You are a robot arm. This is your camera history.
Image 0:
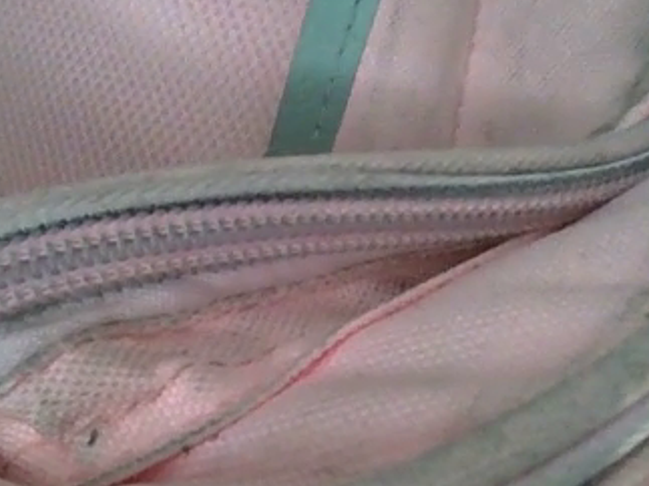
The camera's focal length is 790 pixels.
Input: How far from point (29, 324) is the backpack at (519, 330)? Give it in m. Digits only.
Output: 0.049
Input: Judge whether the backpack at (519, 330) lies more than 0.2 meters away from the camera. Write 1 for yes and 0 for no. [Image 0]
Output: 0
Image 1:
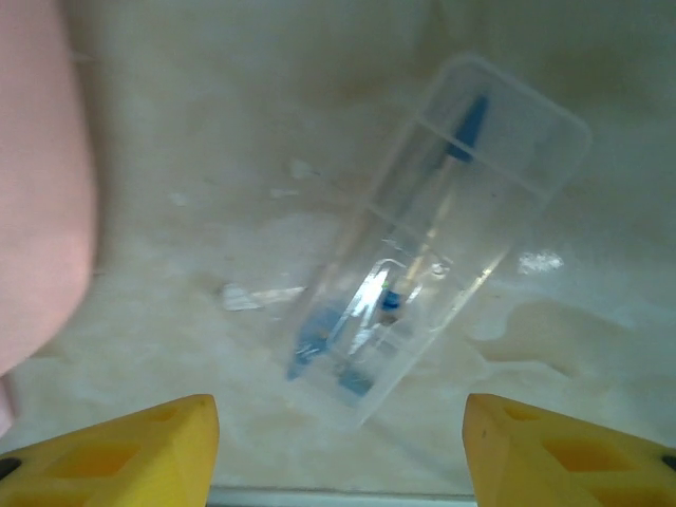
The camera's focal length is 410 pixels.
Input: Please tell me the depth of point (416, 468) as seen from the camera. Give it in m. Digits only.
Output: 0.156
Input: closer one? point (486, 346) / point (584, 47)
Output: point (584, 47)
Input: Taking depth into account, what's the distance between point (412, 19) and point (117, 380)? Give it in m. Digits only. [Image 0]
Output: 0.064
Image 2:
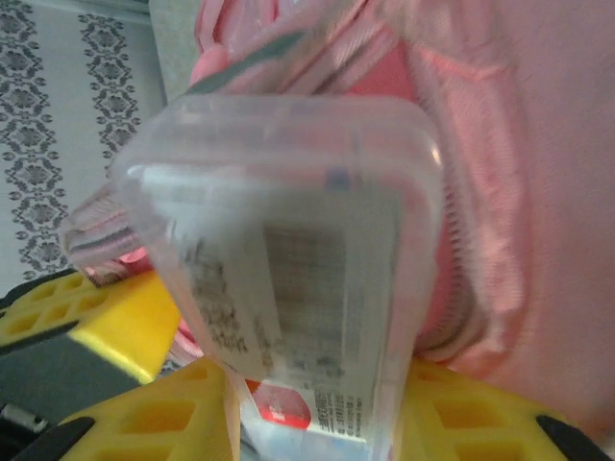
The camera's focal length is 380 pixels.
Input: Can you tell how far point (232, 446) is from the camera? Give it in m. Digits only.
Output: 0.082
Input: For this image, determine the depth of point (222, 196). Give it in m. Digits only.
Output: 0.054
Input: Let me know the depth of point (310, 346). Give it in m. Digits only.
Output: 0.069
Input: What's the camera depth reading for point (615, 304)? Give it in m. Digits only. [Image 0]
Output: 0.077
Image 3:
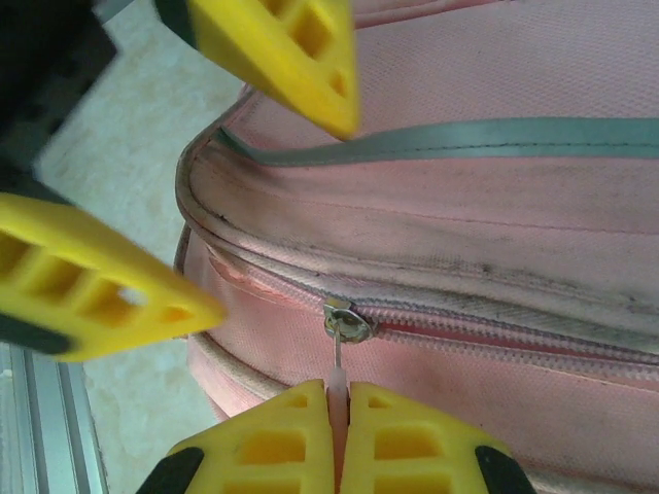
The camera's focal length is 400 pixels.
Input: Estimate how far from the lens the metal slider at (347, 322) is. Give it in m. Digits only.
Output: 0.109
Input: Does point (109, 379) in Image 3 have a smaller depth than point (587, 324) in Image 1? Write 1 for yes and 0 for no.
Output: 0
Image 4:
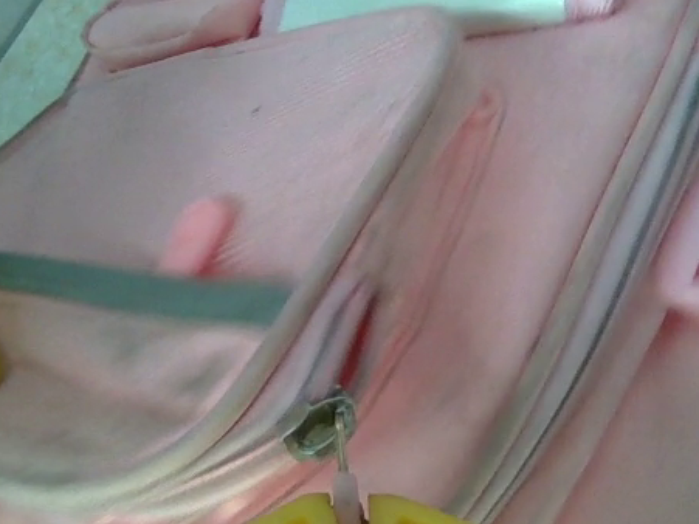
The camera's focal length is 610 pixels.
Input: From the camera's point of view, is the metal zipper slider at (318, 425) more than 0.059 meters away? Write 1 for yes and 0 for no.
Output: 1
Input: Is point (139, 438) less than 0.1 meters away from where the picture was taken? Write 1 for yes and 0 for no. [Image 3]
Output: 0
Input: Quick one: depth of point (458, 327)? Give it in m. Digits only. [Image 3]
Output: 0.099
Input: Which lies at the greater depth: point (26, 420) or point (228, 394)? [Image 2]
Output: point (26, 420)
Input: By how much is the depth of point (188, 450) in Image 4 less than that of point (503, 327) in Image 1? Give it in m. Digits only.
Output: 0.024
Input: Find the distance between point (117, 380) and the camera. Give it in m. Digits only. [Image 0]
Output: 0.079
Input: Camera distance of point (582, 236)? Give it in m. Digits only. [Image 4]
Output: 0.128
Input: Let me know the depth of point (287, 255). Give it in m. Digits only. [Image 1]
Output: 0.132
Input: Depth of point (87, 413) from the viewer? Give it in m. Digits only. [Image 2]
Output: 0.066
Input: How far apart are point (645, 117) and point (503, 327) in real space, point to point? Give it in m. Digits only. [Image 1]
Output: 0.066
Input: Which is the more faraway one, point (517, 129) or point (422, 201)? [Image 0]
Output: point (517, 129)
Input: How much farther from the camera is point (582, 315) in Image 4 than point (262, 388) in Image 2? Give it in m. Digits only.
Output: 0.042
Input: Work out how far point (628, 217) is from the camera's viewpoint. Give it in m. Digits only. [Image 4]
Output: 0.129
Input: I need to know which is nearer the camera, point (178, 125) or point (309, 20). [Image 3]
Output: point (309, 20)
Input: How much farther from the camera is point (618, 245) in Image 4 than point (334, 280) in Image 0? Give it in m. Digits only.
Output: 0.040
